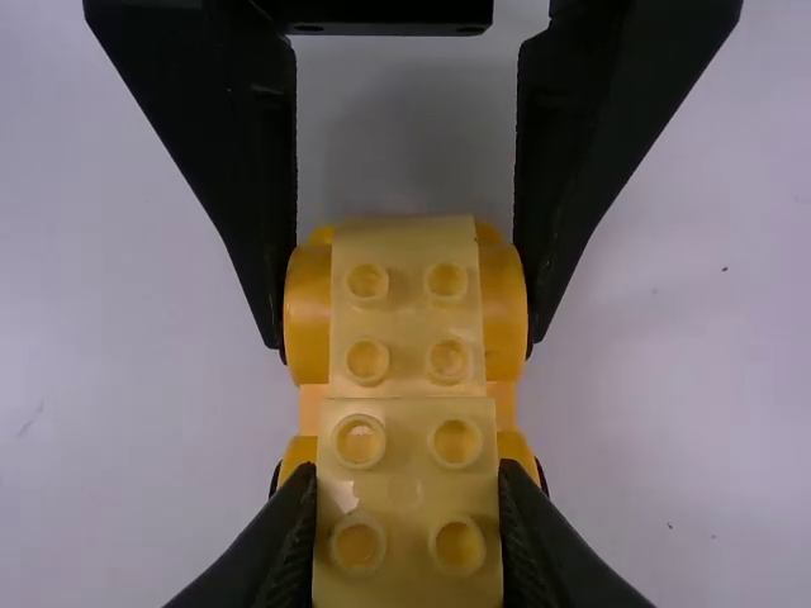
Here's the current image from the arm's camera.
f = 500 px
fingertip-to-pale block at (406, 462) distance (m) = 0.013
